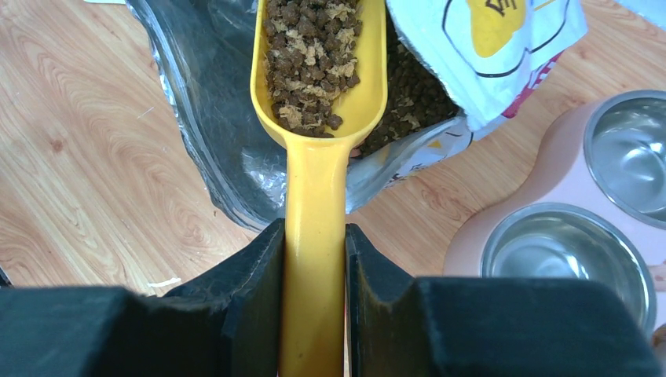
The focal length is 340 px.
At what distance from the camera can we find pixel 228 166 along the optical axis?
18.9 centimetres

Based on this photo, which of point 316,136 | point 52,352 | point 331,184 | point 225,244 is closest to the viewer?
point 52,352

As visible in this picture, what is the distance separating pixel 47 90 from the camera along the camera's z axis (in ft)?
1.32

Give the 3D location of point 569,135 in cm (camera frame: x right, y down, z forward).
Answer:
(23.3, -5.0, 32.5)

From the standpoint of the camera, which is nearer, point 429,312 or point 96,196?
point 429,312

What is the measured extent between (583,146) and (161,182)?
0.42 m

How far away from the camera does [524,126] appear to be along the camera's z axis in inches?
14.39

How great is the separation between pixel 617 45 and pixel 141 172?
0.56m

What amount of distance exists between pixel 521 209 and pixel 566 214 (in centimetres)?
3.8

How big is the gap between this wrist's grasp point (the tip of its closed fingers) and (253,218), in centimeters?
5.5

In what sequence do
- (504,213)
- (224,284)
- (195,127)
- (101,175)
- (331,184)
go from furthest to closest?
(101,175)
(504,213)
(195,127)
(331,184)
(224,284)

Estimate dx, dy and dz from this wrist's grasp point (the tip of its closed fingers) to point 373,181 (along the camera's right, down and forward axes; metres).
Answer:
(0.027, -0.020, 0.012)

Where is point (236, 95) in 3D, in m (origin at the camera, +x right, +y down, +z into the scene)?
(-0.055, -0.054, 0.199)

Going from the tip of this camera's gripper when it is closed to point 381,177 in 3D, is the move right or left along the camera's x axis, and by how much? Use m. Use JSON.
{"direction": "right", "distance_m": 0.030}

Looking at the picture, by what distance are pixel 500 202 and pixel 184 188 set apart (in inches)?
13.07

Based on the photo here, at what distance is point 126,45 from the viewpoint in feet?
1.37

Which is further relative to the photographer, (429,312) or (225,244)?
(225,244)

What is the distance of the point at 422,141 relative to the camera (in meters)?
0.15

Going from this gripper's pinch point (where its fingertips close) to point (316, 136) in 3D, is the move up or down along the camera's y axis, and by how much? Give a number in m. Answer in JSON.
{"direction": "up", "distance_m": 0.041}

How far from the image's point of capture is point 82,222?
35.4cm

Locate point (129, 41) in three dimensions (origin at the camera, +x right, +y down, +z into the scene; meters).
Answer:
(-0.251, -0.182, 0.419)

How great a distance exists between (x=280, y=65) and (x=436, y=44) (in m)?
0.07

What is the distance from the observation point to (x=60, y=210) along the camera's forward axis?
358mm

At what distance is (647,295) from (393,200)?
0.706ft

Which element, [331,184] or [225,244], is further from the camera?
[225,244]

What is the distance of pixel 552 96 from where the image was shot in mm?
374

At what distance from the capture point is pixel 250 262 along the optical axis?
96mm
